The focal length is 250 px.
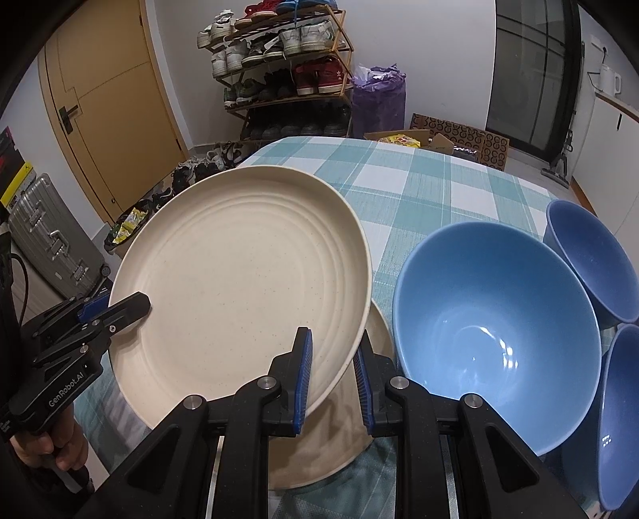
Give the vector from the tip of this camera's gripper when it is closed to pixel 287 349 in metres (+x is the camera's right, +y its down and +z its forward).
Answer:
(-0.026, 0.004, 0.003)

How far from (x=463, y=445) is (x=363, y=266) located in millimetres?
96

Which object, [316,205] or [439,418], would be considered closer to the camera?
[439,418]

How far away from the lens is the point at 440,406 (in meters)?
0.07

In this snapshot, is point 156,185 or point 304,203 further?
point 156,185

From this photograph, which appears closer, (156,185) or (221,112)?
(221,112)

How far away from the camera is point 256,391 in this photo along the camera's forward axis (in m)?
0.07

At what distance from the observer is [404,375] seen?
0.10 meters

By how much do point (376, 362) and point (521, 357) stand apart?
16.9 centimetres

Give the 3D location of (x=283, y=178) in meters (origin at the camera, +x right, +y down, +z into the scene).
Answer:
(-0.035, -0.072, 0.169)

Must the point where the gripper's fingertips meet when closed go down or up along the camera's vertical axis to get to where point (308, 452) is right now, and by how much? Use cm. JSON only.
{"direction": "down", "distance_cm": 7.1}

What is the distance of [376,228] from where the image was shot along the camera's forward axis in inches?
11.41

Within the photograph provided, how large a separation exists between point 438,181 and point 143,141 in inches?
79.22

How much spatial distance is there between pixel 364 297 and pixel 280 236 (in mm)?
77

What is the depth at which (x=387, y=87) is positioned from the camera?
65.3cm

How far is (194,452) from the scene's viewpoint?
46 millimetres

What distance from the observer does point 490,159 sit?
2.882 ft

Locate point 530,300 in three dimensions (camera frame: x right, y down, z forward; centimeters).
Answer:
(17.3, 2.0, 16.0)

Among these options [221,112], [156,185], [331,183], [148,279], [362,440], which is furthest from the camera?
[156,185]

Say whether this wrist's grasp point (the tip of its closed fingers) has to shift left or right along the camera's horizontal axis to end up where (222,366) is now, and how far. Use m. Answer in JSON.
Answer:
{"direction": "left", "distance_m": 0.066}

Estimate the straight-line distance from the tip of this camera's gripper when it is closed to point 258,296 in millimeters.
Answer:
57

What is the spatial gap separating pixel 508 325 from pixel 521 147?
1929 millimetres

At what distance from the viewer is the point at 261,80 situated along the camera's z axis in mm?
954

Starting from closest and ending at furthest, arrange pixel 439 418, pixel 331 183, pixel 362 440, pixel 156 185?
pixel 439 418 → pixel 362 440 → pixel 331 183 → pixel 156 185

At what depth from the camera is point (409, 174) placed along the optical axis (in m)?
0.36

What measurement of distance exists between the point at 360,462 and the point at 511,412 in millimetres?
122

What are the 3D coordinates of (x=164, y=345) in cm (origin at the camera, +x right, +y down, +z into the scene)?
(-11.8, 4.9, 13.9)
